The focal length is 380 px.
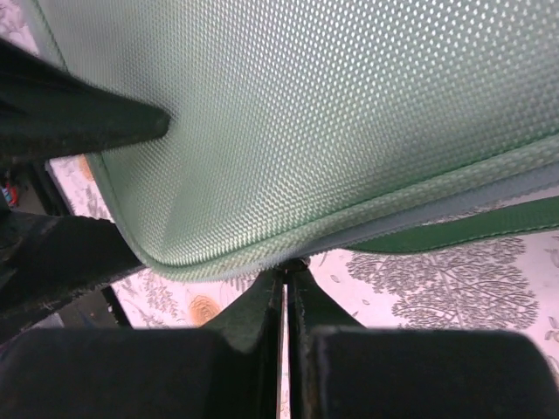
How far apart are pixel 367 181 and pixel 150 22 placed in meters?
0.080

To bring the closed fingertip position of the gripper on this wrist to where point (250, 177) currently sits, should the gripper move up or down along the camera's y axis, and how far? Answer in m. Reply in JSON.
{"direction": "up", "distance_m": 0.029}

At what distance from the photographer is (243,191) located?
0.108 meters

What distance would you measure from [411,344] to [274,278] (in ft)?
0.268

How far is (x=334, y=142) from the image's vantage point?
0.094 m

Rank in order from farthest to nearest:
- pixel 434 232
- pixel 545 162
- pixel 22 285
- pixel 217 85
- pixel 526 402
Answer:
pixel 434 232 → pixel 22 285 → pixel 217 85 → pixel 545 162 → pixel 526 402

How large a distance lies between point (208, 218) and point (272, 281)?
28 mm

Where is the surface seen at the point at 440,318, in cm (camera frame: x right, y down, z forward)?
(8.0, 5.4, 18.5)

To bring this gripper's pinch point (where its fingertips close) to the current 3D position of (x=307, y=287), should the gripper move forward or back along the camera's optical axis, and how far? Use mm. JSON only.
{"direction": "back", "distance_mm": 46}

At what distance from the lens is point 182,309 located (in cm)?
31.1

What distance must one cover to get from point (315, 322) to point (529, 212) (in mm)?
121

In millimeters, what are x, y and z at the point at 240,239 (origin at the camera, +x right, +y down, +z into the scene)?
(-11, 9, 112)

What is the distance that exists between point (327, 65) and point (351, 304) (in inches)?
6.08

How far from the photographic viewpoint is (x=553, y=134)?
72mm

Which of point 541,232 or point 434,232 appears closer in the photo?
point 541,232

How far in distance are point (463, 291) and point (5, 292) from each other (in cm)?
19.1

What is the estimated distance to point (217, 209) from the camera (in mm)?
114

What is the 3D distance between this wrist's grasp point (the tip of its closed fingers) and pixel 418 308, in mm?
86

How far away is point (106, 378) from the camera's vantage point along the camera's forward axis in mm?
31

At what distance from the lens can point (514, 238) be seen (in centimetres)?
15.6

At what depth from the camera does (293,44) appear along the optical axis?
0.308ft

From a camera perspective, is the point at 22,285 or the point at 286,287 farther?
the point at 22,285

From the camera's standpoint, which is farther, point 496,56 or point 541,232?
point 541,232

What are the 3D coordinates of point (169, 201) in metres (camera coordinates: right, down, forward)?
(-0.036, -0.003, 0.126)

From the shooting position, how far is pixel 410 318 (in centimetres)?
19.5

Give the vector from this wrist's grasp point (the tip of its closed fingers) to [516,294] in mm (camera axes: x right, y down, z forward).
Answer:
(102, 17, 13)

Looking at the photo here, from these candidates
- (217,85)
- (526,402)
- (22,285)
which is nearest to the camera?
(526,402)
